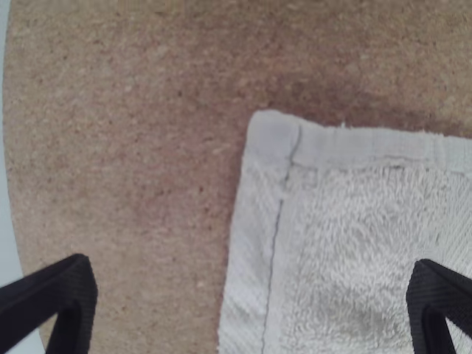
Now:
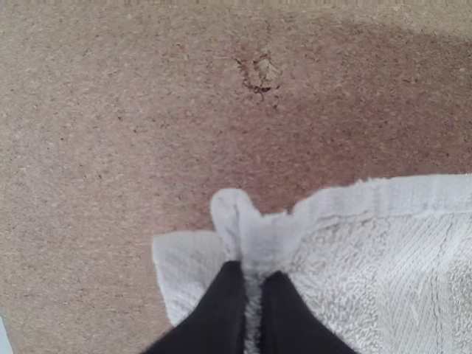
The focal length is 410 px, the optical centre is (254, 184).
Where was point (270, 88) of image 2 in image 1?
out of view
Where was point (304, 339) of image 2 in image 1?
on the gripper
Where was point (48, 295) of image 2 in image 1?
out of view
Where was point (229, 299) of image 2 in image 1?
on the gripper
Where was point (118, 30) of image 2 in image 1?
out of view
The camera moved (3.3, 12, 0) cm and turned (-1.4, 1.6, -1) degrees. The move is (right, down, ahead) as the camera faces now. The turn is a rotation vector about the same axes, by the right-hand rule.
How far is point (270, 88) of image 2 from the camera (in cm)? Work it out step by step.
Match in image 1: out of view, so can't triangulate
Depth ≈ 12.9 cm
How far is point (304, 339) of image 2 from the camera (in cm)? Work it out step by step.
Match in image 1: it moves with the camera, so can't triangulate
Depth ≈ 6.4 cm
